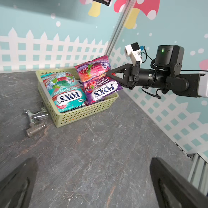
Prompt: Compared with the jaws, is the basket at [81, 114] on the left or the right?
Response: Left.

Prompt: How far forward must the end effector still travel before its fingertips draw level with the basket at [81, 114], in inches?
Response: Approx. 12.1 inches.

